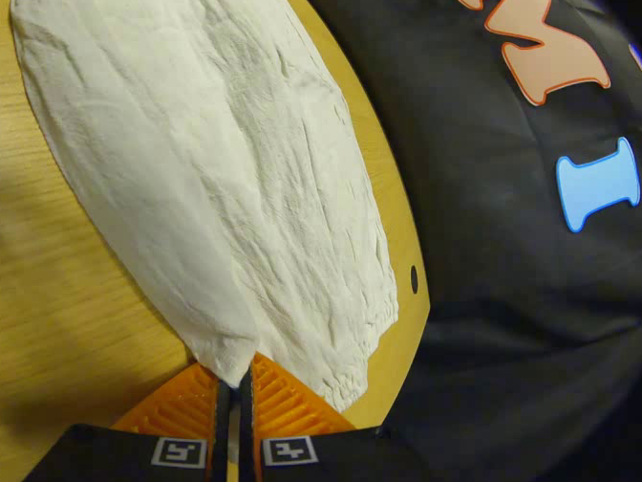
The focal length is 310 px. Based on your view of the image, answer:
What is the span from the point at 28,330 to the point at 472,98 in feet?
2.496

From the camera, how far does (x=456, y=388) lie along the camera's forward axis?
73.5cm

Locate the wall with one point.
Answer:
(507, 255)

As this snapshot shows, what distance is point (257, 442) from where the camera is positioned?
2.68 inches

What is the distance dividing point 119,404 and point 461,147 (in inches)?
28.11

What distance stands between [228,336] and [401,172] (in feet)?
2.173

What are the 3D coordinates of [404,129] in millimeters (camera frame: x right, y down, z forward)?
(209, -281, 652)

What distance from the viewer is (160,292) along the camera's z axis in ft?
0.361

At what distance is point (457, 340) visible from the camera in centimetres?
77.5

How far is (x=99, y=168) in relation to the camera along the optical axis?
0.091 metres

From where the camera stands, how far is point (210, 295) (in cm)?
12.0

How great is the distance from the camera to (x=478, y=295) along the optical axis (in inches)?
27.55

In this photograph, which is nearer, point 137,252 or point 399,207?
point 137,252

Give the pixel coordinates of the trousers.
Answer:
(202, 141)

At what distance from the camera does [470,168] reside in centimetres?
60.7

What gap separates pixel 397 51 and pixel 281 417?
0.772 meters

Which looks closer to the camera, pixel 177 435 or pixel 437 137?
pixel 177 435

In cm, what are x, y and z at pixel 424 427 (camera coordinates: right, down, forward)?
(32.1, 54.5, 64.1)

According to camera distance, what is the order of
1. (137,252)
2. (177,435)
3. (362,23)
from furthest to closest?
1. (362,23)
2. (137,252)
3. (177,435)
